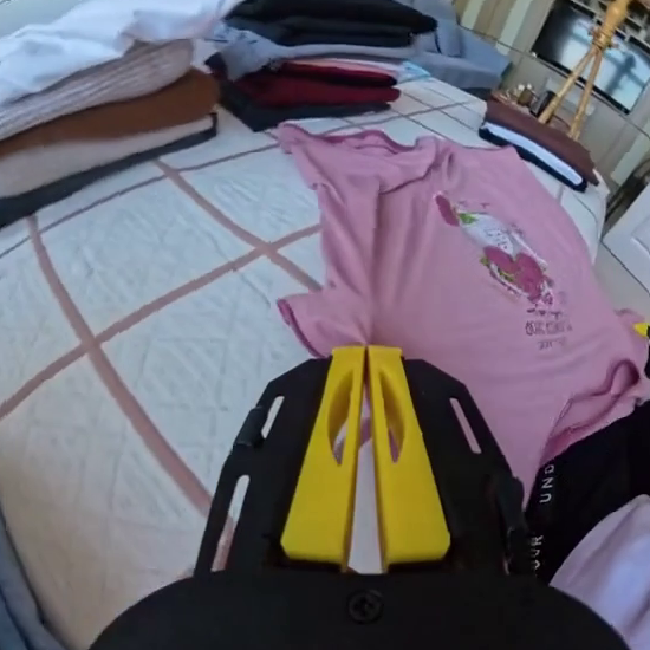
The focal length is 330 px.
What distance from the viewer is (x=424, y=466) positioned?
0.07 metres

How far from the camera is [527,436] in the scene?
11.06 inches

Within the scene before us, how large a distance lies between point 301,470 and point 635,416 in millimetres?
548

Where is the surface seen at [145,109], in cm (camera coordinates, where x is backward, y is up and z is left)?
(-36.2, 29.1, 24.2)

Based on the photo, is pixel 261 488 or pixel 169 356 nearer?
pixel 261 488

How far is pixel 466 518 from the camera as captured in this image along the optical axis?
0.197 feet

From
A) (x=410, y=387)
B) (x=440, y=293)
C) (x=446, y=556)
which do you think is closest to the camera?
(x=446, y=556)

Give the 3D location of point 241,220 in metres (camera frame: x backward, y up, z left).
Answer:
(-0.369, 0.120, 0.096)

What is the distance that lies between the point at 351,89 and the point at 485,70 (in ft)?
9.94

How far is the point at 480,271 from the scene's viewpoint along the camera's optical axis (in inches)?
14.99

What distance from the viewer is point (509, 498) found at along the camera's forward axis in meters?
0.06

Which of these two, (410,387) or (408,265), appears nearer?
(410,387)

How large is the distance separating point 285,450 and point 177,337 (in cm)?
22.1

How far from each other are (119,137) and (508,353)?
0.55 m

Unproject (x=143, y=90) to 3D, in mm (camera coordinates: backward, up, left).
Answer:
(-337, 305, 237)

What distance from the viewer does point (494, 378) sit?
0.30 meters

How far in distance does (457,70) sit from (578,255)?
264.3 cm

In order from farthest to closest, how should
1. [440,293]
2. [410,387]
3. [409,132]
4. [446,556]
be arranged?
[409,132], [440,293], [410,387], [446,556]

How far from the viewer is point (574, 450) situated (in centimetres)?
32.3

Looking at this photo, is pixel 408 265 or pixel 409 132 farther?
pixel 409 132

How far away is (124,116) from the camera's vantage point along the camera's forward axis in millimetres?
346

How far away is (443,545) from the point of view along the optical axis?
56mm

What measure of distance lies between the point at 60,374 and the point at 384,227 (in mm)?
369
